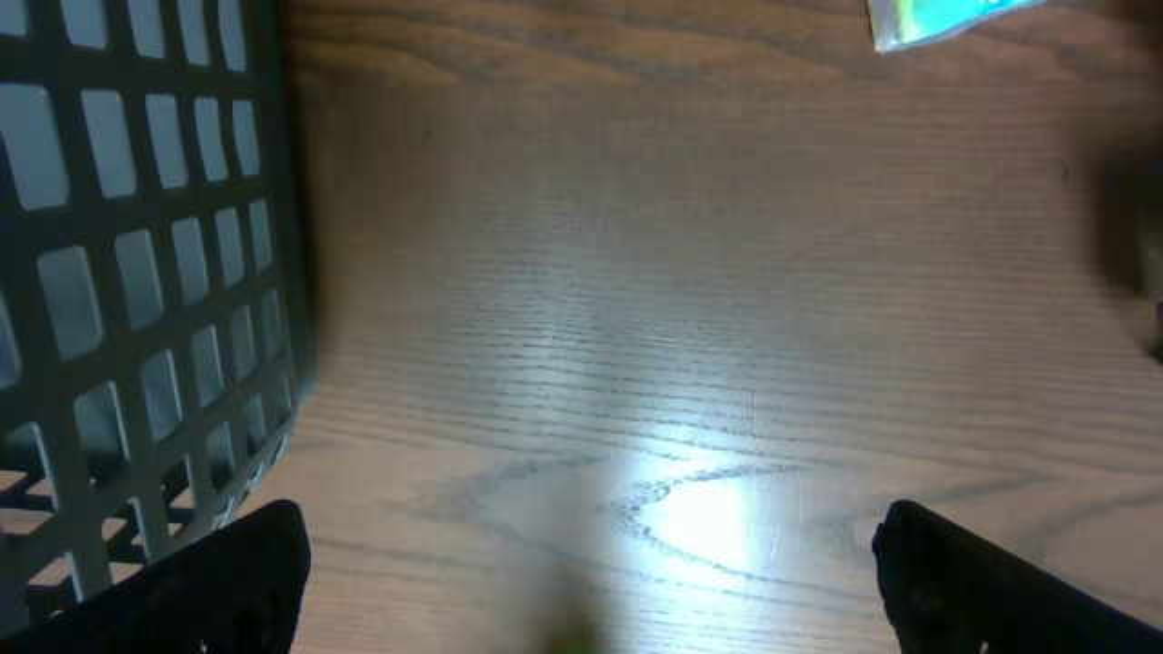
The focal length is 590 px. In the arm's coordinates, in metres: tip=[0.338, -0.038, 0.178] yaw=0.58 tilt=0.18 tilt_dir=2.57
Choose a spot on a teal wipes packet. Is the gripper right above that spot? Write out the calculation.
Teal wipes packet: at (898, 28)
Where the gripper would land: (614, 284)
Error right in the picture ~ 0.100 m
Error up in the picture ~ 0.103 m
Picture right, in the arm's axes = (cos(yaw), sin(yaw)) = (cos(0.58), sin(0.58)) = (0.836, 0.548)
Picture up, in the arm's axes = (-sin(yaw), cos(yaw)) = (-0.548, 0.836)
Move = error right * picture right + error up * picture up = 0.100 * (0.836, 0.548) + 0.103 * (-0.548, 0.836) = (0.027, 0.141) m
Target = tip + move = (0.338, -0.038) + (0.027, 0.141) = (0.365, 0.103) m
Length of the move = sqrt(0.027**2 + 0.141**2) = 0.144 m
Lined up (within 0.02 m)? 0.144 >= 0.02, so no
